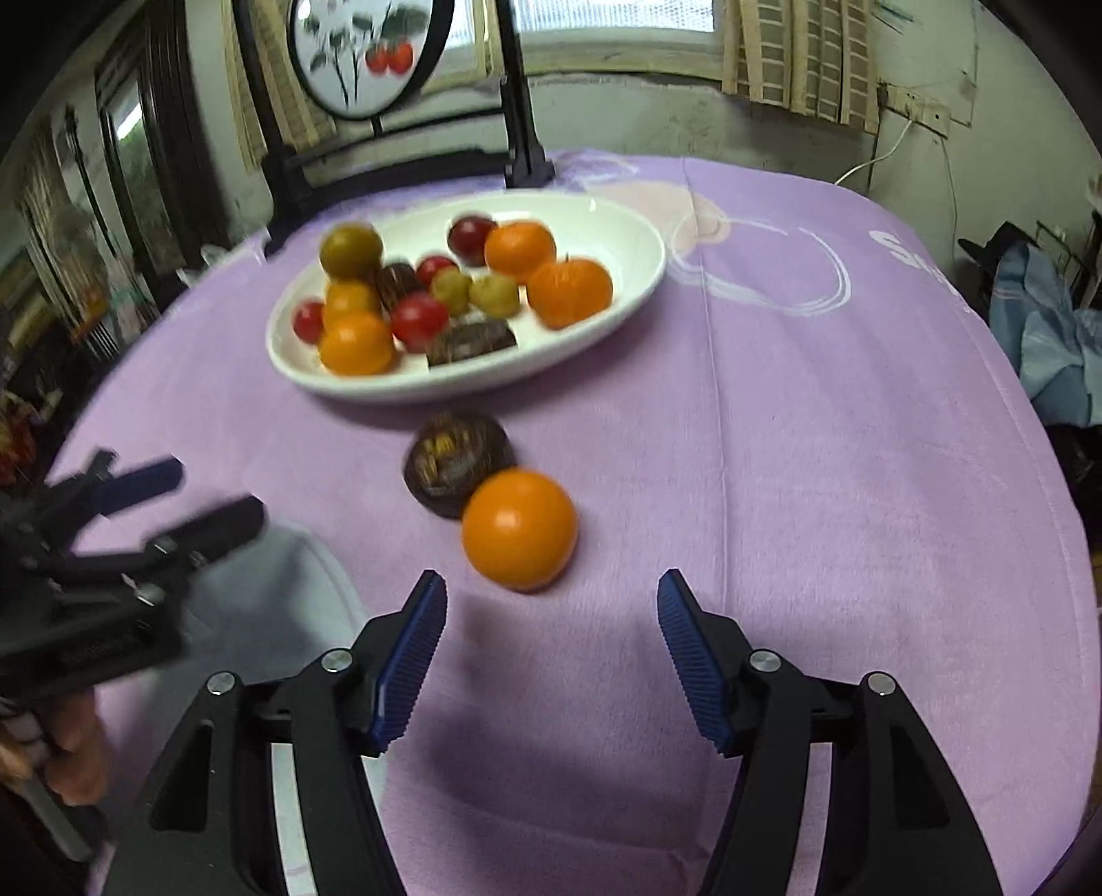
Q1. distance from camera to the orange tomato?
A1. The depth is 12.5cm.

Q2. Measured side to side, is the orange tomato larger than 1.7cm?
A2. yes

